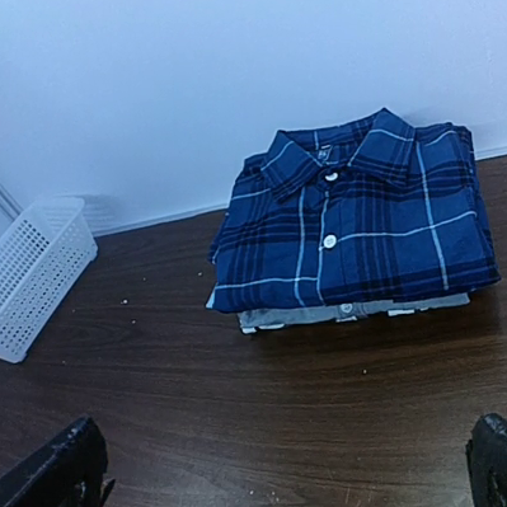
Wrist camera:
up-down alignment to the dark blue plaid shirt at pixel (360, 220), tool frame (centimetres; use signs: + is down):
6.5
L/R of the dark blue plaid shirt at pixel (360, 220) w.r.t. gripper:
right
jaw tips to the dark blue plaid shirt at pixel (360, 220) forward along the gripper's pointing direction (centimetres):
28.4
